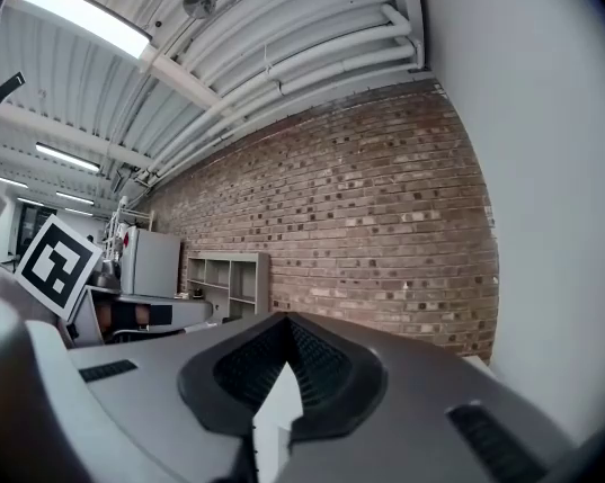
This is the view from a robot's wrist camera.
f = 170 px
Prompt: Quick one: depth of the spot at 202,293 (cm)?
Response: It's about 135.5 centimetres away.

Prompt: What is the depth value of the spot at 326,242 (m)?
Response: 1.018 metres from the camera.

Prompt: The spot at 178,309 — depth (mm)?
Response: It's 138 millimetres away.

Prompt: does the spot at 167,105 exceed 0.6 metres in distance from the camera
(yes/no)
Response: yes

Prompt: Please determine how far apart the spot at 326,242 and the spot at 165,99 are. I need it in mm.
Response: About 2156 millimetres.

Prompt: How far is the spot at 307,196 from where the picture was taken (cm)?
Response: I'd estimate 110.6 centimetres.

